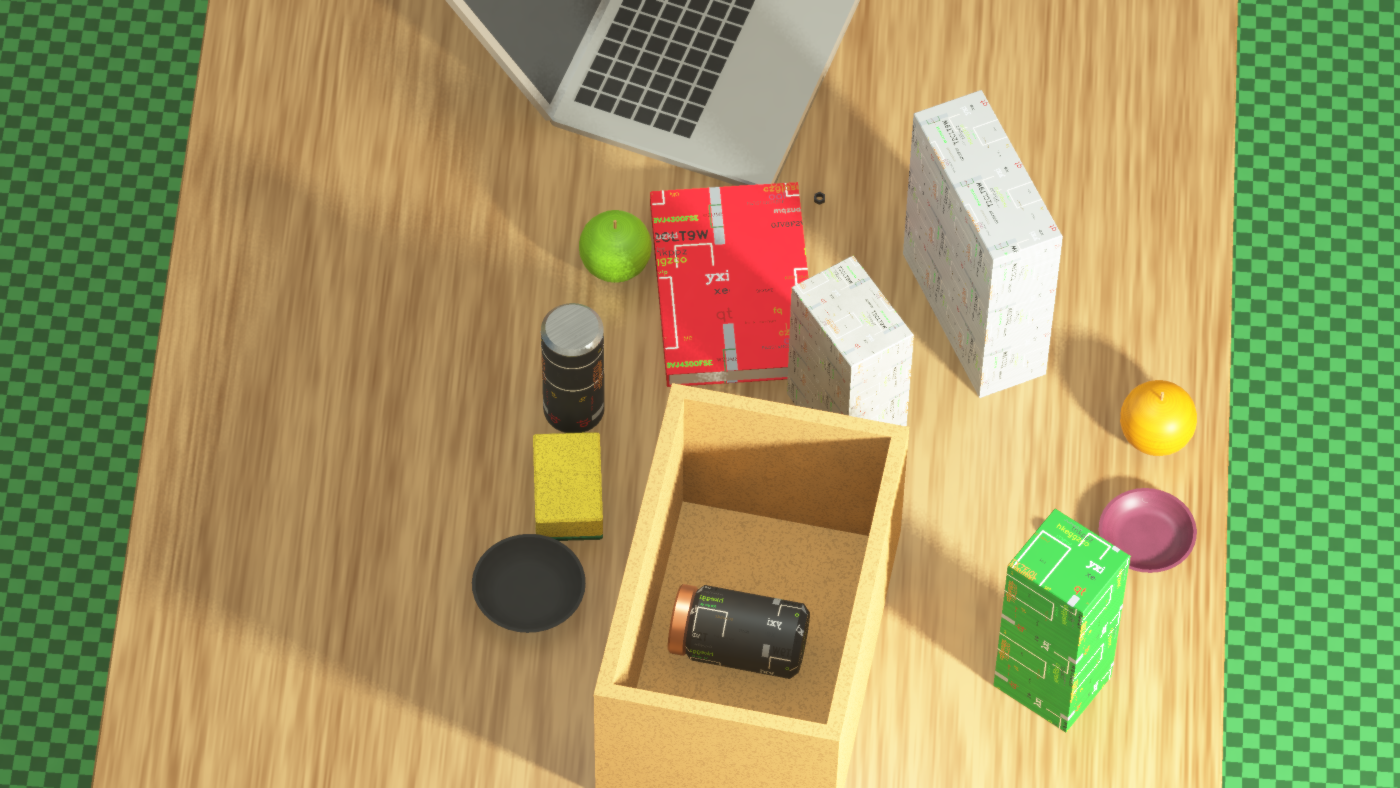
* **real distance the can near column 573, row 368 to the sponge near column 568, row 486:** 10cm
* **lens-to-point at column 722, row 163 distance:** 463cm
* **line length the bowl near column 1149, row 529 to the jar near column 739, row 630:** 38cm
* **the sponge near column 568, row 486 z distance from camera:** 443cm
